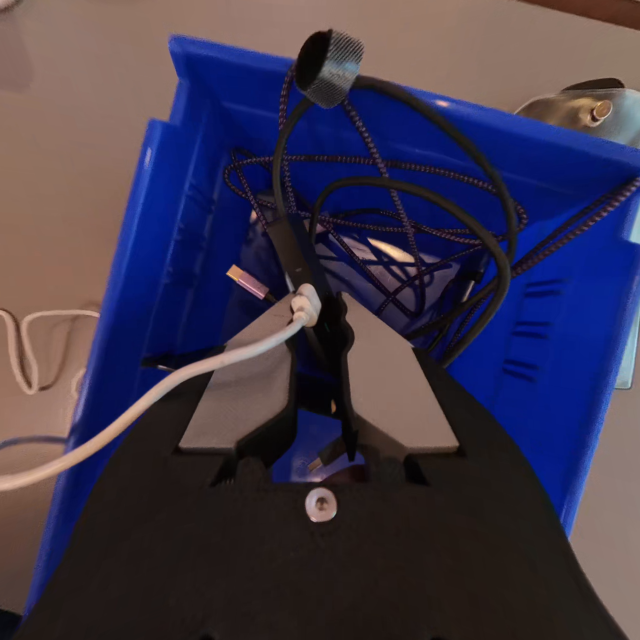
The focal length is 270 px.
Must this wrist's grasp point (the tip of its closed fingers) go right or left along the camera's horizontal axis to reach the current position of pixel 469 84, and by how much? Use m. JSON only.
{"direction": "right", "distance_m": 0.116}

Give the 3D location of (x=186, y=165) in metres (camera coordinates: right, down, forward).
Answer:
(-0.066, -0.077, 0.133)

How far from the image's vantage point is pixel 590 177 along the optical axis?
0.392ft

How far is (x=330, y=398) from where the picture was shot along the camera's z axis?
5.29 inches

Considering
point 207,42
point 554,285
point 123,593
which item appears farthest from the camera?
point 554,285

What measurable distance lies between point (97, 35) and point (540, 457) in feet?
1.355

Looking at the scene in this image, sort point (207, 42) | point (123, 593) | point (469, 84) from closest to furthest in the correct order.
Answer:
point (123, 593)
point (207, 42)
point (469, 84)

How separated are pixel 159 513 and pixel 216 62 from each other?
0.159 metres

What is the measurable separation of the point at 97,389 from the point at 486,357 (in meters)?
0.214

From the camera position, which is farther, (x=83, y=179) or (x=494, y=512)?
(x=83, y=179)

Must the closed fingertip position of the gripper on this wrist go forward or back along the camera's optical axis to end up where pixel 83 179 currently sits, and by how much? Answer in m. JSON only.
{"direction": "forward", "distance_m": 0.064}

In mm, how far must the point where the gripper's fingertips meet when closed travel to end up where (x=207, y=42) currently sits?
118

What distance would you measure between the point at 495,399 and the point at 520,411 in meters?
0.017

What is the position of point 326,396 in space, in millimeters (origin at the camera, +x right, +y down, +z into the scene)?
(3, 39, 136)

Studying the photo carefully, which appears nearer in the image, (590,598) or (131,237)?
(590,598)

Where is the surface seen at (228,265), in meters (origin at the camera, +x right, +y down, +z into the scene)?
(-0.067, -0.039, 0.196)

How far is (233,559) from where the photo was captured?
0.043 metres

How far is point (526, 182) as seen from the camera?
133 millimetres

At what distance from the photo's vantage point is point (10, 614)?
0.949 ft

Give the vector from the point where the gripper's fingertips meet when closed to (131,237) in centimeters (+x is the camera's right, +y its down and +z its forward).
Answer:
(-8.0, -2.1, -3.8)

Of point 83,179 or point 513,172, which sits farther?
point 83,179

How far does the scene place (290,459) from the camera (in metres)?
0.217

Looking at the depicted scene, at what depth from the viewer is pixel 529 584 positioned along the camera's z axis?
0.041m

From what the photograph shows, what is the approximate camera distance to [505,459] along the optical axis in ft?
0.200

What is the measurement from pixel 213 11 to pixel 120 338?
26.6 centimetres

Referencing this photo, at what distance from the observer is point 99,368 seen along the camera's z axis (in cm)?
11.6

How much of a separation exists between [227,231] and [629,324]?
21.2cm
